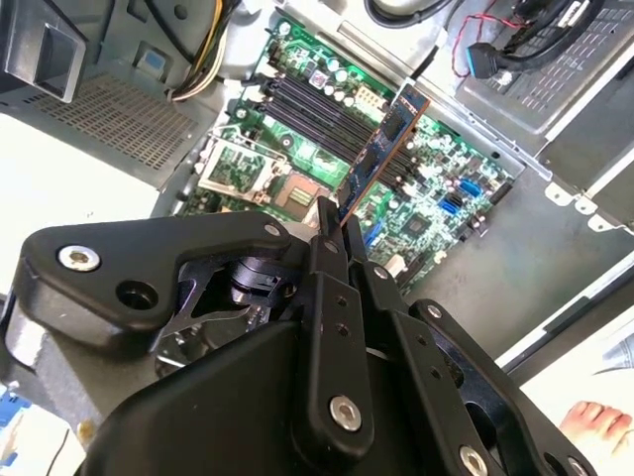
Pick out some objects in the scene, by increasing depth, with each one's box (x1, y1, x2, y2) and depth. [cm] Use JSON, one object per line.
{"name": "black cable connector", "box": [467, 43, 499, 79], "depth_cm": 26.5}
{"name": "green computer motherboard", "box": [181, 19, 512, 294], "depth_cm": 33.0}

